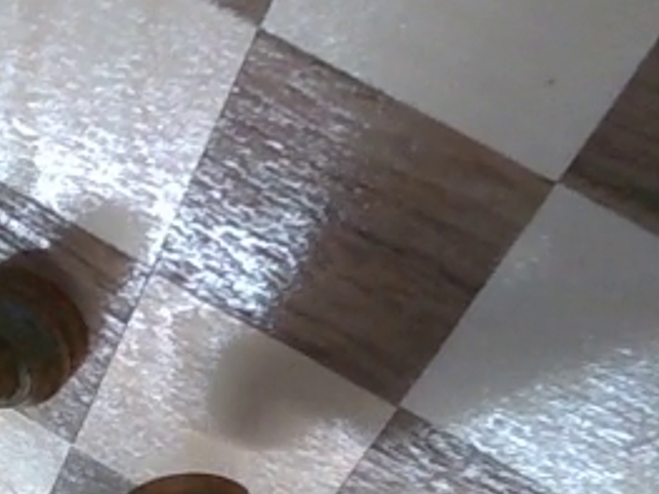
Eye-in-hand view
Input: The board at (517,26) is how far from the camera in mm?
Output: 88
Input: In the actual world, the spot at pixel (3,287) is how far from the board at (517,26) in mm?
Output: 61
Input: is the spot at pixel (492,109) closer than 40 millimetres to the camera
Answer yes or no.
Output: No
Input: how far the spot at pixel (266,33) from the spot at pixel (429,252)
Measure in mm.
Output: 26
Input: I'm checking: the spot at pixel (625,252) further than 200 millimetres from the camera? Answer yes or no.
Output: No
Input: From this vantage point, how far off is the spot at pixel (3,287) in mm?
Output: 107
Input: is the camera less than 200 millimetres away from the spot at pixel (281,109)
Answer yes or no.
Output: Yes
